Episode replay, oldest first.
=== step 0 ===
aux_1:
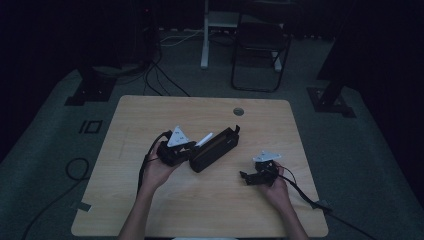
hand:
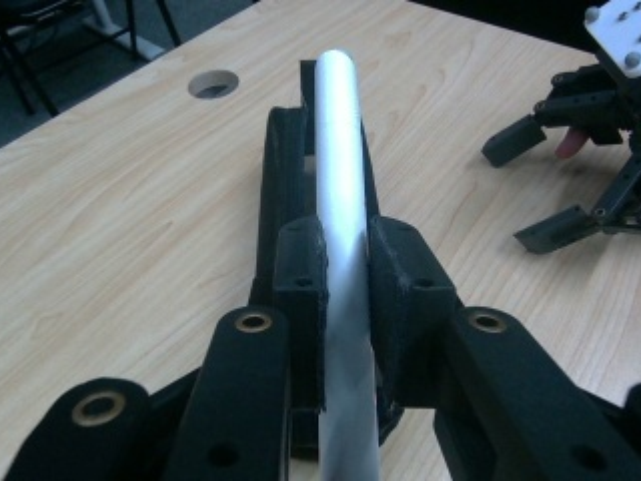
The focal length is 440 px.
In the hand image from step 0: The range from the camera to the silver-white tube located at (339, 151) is 4.7 inches.
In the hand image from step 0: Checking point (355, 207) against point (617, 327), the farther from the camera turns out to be point (617, 327).
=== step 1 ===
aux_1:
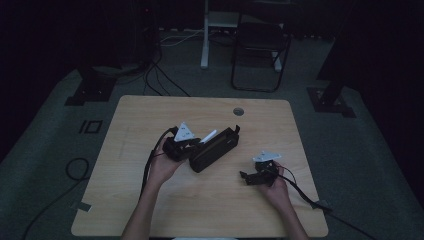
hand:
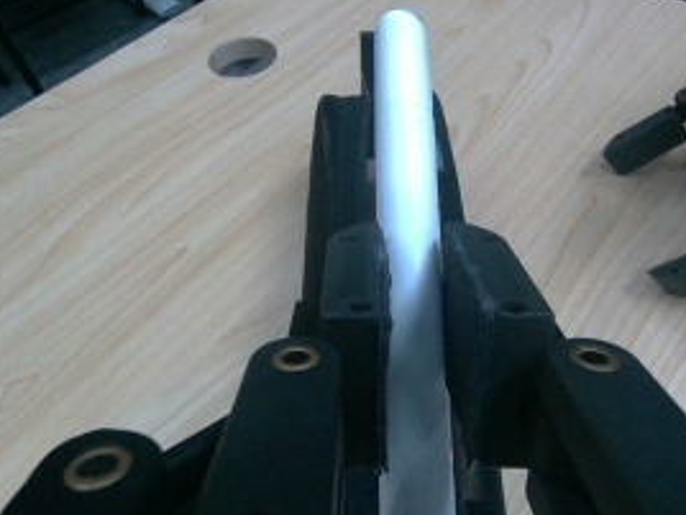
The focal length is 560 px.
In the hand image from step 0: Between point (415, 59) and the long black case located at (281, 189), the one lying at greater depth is point (415, 59).
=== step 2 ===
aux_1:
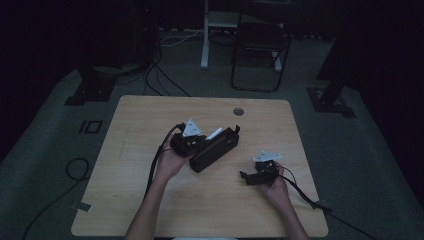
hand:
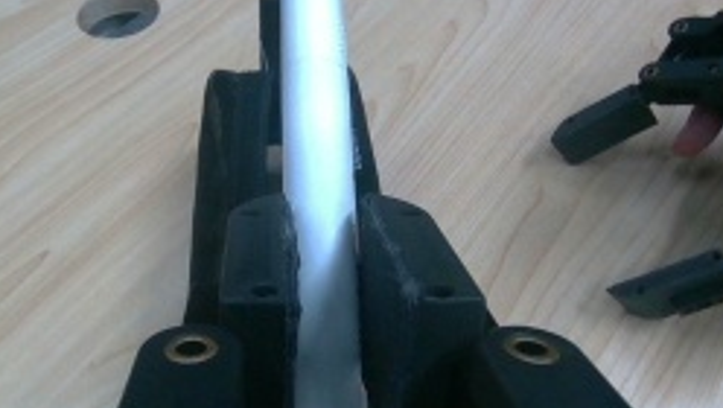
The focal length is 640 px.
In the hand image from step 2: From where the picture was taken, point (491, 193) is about 11.9 inches away.
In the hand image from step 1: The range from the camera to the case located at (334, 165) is 9.5 inches.
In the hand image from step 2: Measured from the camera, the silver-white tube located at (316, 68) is 5.0 inches away.
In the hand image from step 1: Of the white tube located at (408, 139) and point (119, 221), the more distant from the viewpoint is point (119, 221).
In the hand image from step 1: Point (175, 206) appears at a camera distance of 12.6 inches.
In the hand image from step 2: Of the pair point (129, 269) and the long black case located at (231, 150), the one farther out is point (129, 269).
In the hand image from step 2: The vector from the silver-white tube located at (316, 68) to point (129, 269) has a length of 6.7 inches.
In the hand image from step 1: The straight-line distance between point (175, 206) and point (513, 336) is 10.9 inches.
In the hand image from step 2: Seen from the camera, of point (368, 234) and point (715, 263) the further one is point (715, 263).
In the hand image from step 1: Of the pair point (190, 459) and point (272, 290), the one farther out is point (272, 290).
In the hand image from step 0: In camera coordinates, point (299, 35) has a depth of 18.5 inches.
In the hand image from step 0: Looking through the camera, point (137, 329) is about 10.2 inches away.
